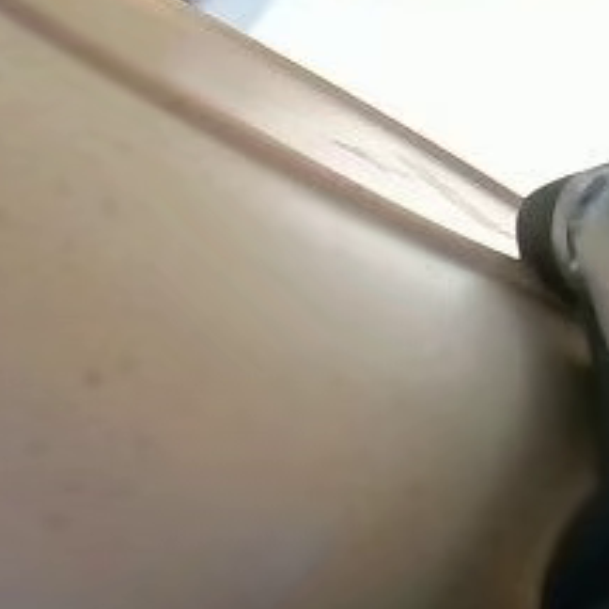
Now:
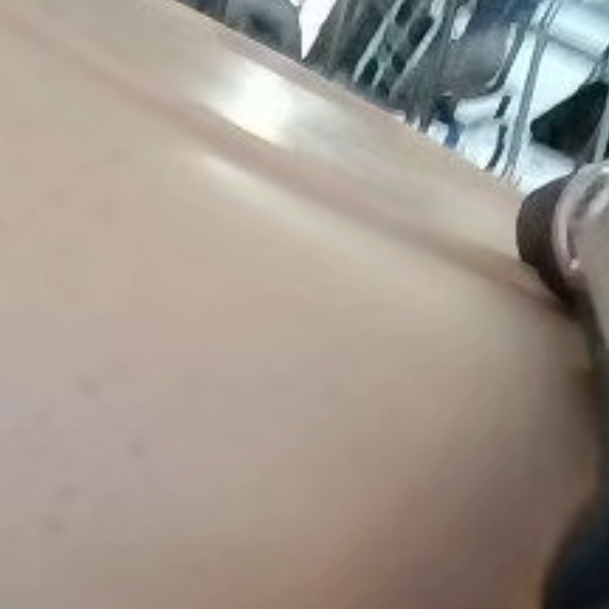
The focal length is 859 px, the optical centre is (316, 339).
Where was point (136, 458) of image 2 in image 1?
moved
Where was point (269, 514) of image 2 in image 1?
moved
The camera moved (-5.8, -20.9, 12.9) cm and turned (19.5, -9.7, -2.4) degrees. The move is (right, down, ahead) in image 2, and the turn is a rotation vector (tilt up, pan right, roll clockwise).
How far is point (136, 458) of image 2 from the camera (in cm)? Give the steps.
Same point in image 1: it moved, so can't triangulate
Estimated depth ≈ 6.9 cm
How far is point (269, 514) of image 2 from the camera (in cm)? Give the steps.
Same point in image 1: it moved, so can't triangulate
Estimated depth ≈ 7.0 cm
